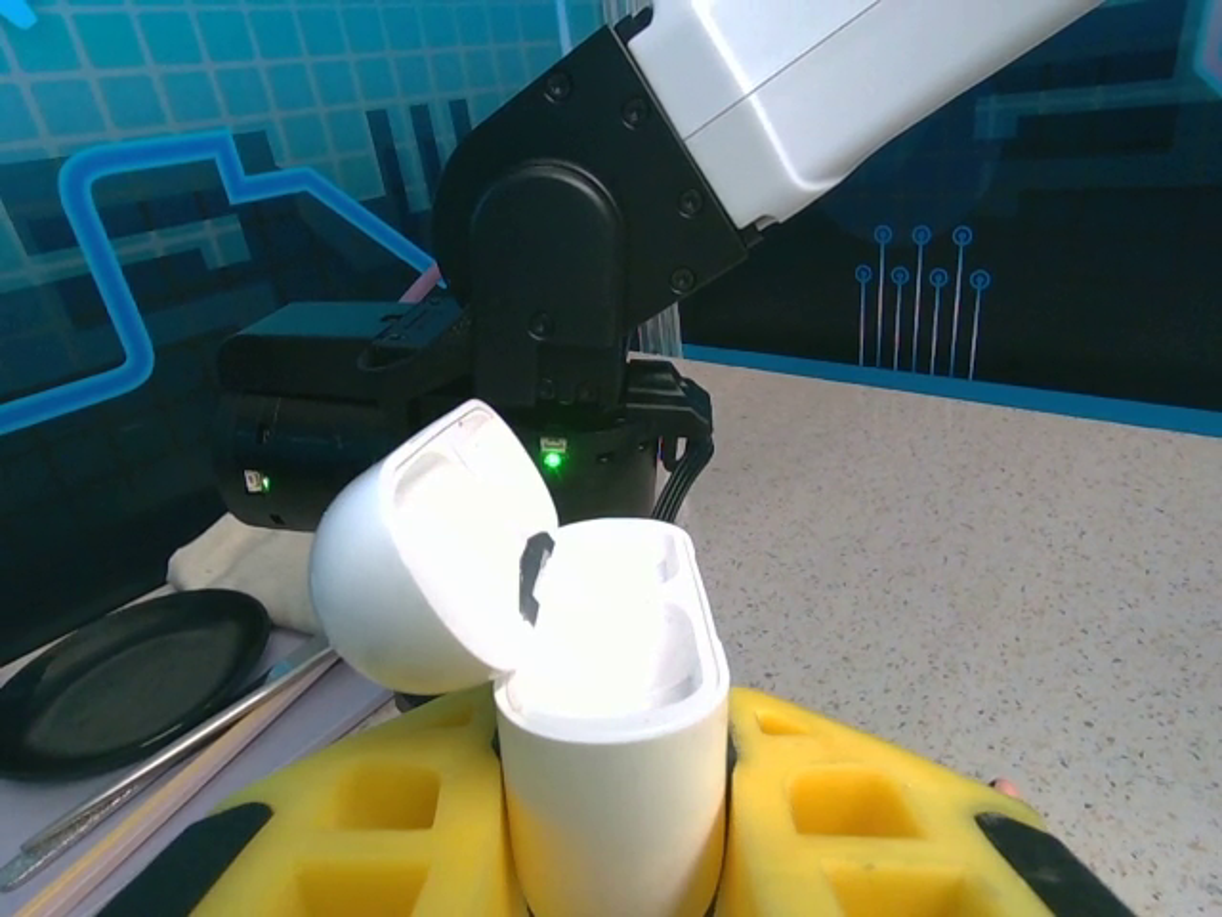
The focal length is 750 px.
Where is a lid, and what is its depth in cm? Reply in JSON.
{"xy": [426, 545], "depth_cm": 6.0}
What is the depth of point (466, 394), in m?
0.201
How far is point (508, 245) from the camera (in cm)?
15.9
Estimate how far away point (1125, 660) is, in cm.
36.2
